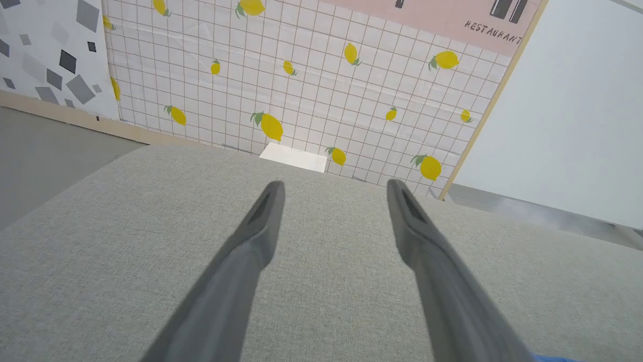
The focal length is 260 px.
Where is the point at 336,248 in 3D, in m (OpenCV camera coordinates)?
(0.017, 0.075, 0.292)

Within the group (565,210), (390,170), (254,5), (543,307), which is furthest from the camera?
(565,210)

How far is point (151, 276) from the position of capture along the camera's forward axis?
0.227 m

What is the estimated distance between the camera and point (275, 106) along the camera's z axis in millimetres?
881

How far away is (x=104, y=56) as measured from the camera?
84.2 centimetres

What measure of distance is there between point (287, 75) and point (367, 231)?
0.657 metres

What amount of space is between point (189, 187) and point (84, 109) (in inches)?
40.50

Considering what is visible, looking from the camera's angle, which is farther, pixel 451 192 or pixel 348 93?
pixel 451 192

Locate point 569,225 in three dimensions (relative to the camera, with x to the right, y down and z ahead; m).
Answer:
(1.222, 0.221, 1.215)

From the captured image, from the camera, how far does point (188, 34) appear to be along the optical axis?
78.1 cm

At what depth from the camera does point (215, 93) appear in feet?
2.885

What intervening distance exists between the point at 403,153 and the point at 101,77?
1.110 meters

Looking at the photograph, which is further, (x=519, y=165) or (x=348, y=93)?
(x=519, y=165)

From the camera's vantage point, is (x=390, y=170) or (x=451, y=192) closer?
(x=390, y=170)

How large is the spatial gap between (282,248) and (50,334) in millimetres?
185

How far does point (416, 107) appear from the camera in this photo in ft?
2.735

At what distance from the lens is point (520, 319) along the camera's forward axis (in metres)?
0.261

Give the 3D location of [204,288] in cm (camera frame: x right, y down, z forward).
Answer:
(-2.9, 2.7, 6.5)

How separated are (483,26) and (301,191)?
2.438 ft

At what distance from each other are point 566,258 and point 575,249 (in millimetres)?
58

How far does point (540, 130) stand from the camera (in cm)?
99.1

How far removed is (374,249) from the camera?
0.988ft

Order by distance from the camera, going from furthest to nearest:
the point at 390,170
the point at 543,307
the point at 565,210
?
the point at 565,210 → the point at 390,170 → the point at 543,307
